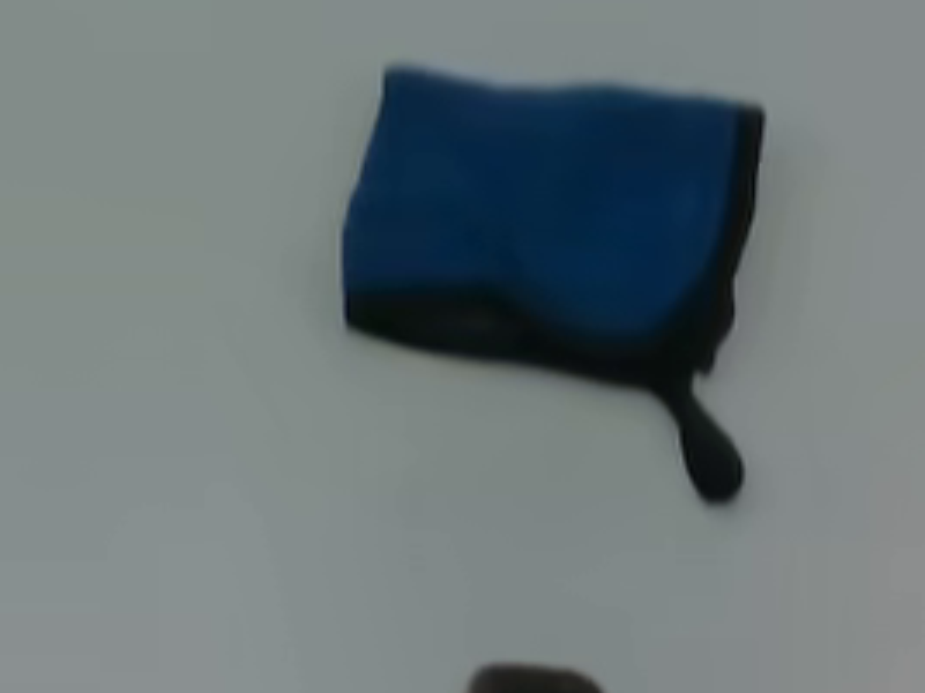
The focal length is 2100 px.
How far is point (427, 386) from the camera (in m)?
0.623
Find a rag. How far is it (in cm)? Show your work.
Location: (549, 223)
Edge pixels: (341, 265), (731, 299)
Size in the image = sqrt((731 - 341)^2 + (299 - 265)^2) = 391 px
True size: about 11.4 cm
Distance = focal length * true size / size in the image = 2100 * 11.4 / 391 = 61.2 cm
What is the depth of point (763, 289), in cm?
63.7
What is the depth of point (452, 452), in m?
0.609
